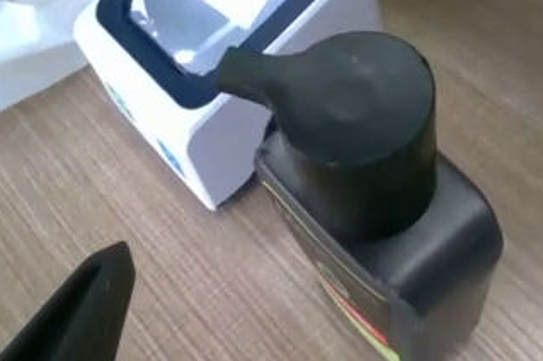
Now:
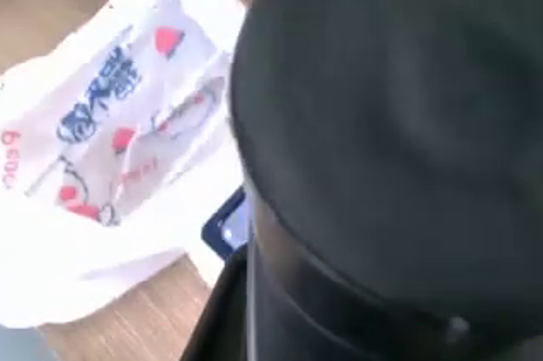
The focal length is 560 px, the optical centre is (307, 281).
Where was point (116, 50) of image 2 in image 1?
out of view
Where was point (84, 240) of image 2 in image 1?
out of view
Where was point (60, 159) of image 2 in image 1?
out of view
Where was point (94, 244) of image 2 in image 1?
out of view
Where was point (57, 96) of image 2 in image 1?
out of view
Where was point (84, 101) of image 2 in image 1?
out of view
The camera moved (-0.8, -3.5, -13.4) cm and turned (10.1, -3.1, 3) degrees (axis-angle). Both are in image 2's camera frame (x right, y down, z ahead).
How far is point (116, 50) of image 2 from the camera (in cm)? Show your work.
Match in image 1: out of view, so can't triangulate
Estimated depth ≈ 52.5 cm
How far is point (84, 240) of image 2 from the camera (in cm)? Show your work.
Match in image 1: out of view, so can't triangulate
Estimated depth ≈ 42.3 cm
